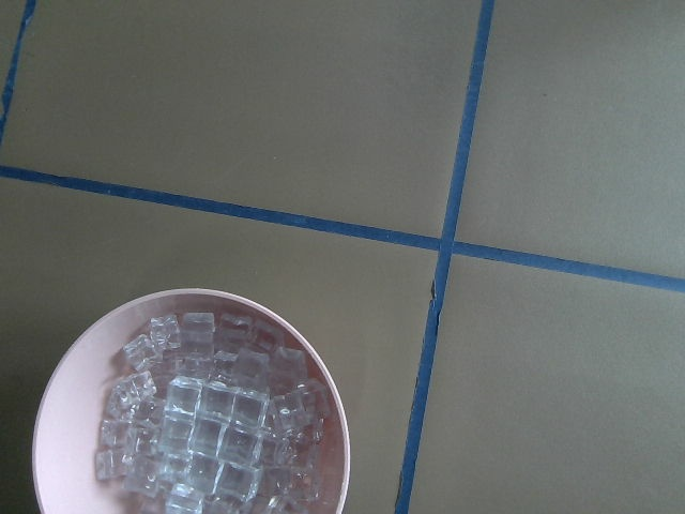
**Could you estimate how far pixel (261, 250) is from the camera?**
approximately 411 millimetres

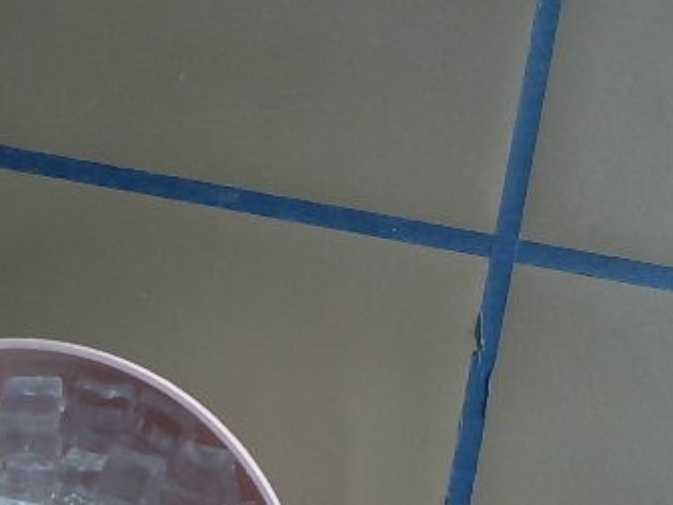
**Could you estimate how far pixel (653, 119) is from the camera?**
approximately 395 millimetres

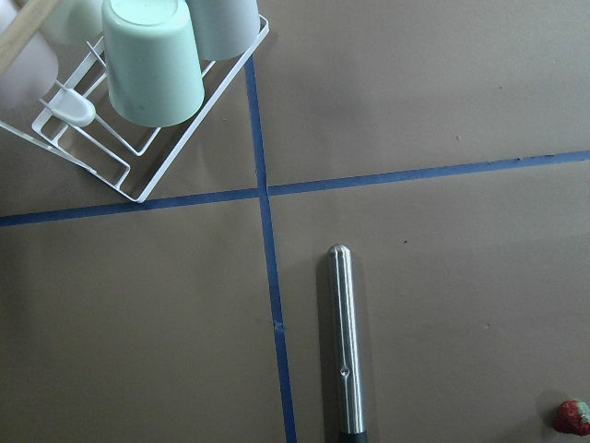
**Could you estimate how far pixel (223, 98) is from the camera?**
approximately 439 millimetres

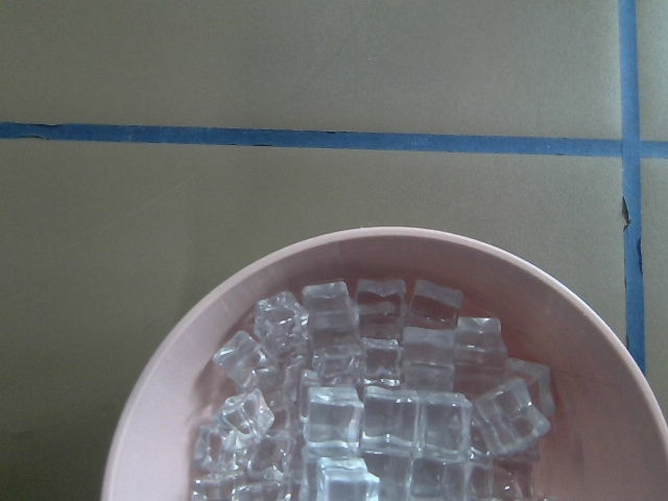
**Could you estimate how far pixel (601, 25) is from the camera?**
approximately 285 millimetres

